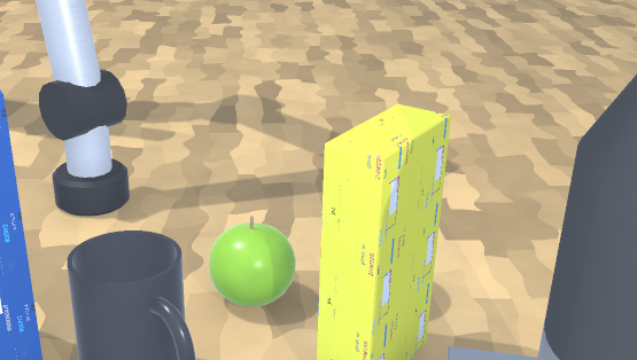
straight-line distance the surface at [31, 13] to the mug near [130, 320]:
120.3 cm
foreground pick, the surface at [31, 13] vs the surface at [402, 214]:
The surface at [402, 214]
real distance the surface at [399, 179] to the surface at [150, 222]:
34.4 cm
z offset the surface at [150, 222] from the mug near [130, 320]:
26.7 cm
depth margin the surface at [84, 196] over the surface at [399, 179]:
27.1 cm
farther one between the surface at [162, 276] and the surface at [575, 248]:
The surface at [162, 276]
